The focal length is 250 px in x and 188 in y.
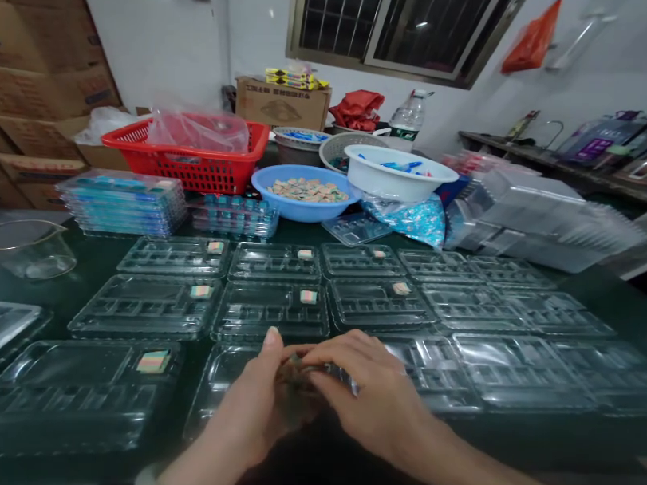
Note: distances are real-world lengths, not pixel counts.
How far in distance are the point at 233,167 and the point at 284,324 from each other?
47.6 cm

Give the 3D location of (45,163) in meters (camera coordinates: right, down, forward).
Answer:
(-1.384, -0.531, 1.170)

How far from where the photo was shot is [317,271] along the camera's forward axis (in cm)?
45.2

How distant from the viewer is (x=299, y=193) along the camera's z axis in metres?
0.652

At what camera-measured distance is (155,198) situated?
1.320 ft

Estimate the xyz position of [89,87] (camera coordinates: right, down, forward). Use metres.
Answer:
(-1.062, -0.941, 1.053)

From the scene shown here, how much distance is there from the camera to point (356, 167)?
1.956 ft

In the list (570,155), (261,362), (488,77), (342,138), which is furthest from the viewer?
(488,77)

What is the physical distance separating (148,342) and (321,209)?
43.3 cm

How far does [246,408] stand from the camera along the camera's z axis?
18.3 centimetres

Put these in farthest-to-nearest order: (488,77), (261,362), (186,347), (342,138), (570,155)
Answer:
(488,77) > (570,155) > (342,138) > (186,347) > (261,362)

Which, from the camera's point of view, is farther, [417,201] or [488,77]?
[488,77]

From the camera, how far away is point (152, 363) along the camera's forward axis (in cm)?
27.1

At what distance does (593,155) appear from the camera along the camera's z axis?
1316mm

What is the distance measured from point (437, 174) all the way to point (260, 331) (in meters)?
0.606

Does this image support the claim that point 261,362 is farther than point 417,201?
No

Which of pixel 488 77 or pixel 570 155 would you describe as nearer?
pixel 570 155

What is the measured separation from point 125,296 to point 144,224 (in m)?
0.162

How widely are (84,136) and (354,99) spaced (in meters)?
1.276

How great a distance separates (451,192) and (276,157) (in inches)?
23.67

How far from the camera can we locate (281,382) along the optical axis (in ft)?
0.748

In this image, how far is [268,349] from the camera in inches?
8.45

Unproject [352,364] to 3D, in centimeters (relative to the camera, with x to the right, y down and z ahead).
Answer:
(2.1, 11.9, 19.2)
